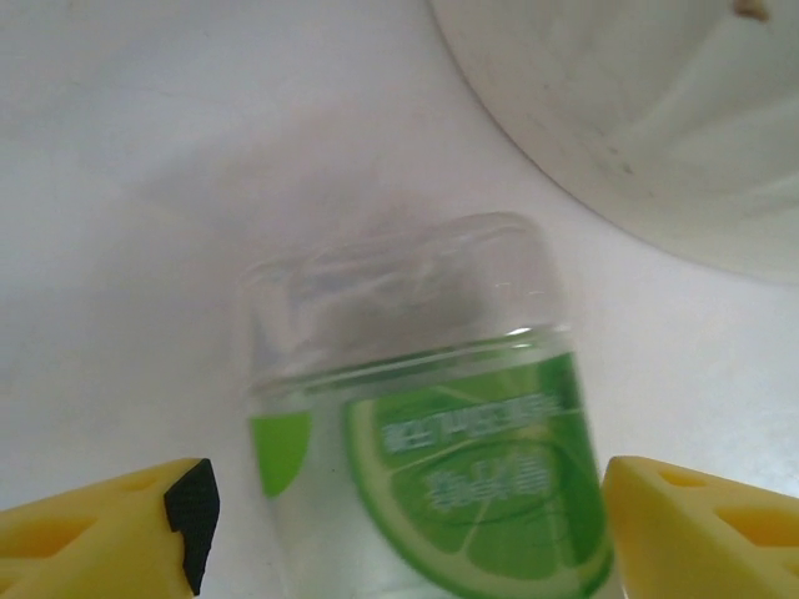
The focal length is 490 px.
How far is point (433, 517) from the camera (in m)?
0.069
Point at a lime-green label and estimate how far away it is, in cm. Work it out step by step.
Location: (476, 474)
Edge pixels: (374, 520), (595, 472)
Size in the image = √((595 - 374)² + (520 - 472)²) = 226 px
Real size ≈ 3.3 cm
Distance from the camera = focal length · real size / size in the image = 490 · 3.3 / 226 = 7.2 cm
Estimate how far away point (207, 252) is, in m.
0.129
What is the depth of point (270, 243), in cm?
12.8
